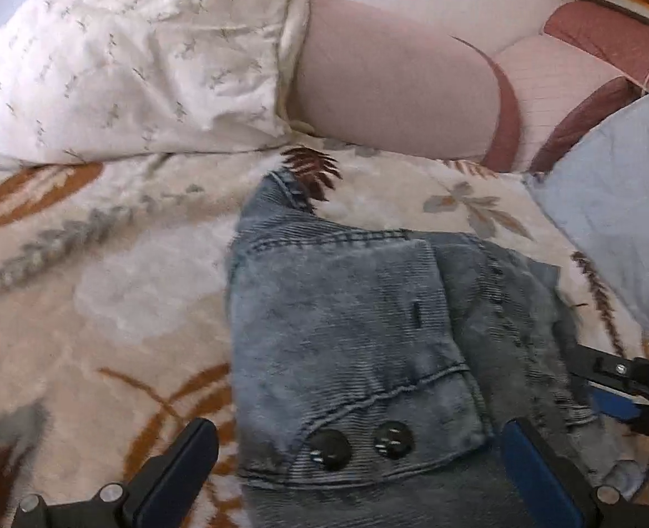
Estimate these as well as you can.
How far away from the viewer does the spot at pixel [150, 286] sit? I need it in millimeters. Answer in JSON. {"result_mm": 185}
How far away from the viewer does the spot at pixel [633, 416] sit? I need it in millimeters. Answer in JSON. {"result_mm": 161}
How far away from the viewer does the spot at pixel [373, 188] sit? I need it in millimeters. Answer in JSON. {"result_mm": 339}
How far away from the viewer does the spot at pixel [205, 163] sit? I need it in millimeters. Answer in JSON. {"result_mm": 300}
